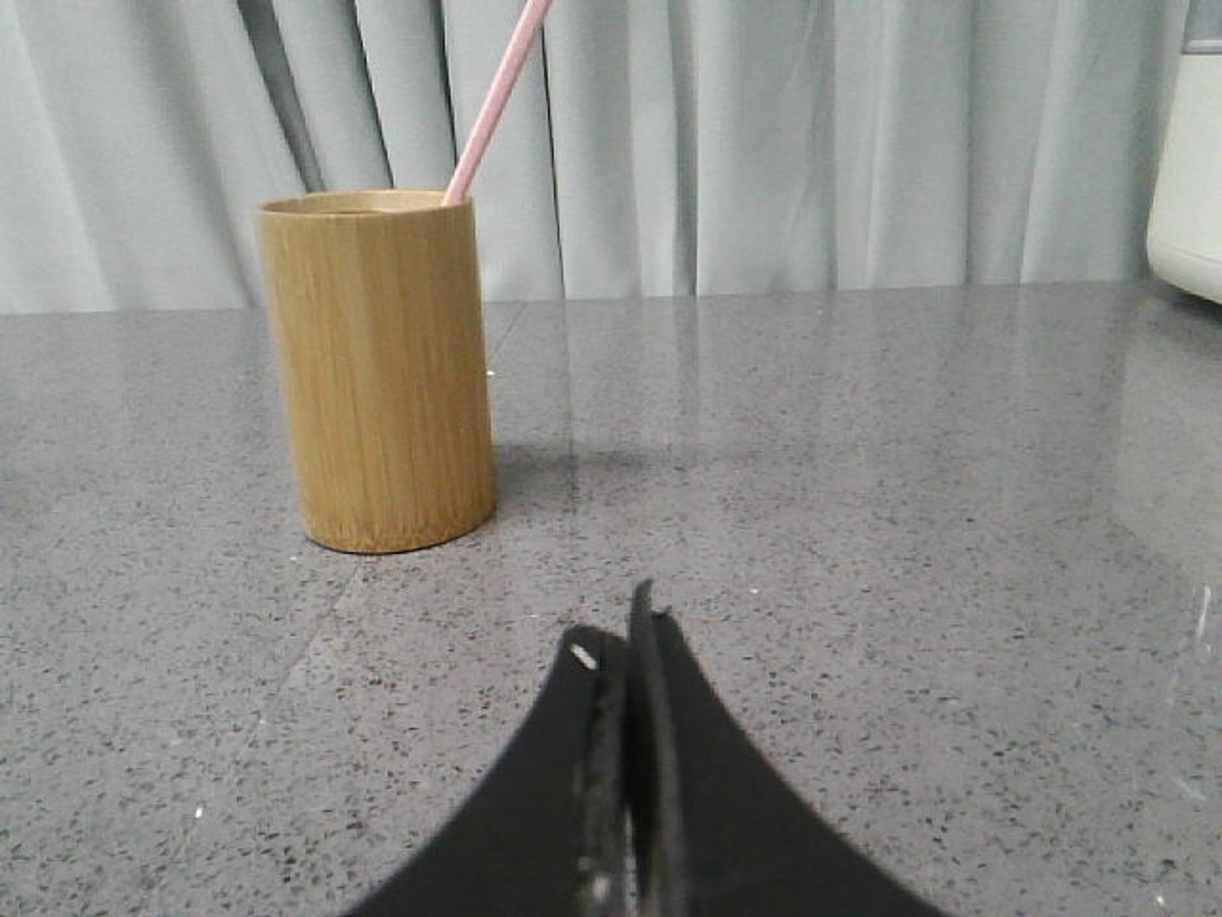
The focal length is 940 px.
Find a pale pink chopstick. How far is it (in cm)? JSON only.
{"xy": [493, 94], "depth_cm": 34.8}
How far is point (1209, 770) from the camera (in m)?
0.237
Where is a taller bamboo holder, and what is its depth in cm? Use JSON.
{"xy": [377, 369], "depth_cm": 34.1}
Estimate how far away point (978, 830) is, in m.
0.223
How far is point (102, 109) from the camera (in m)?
0.738
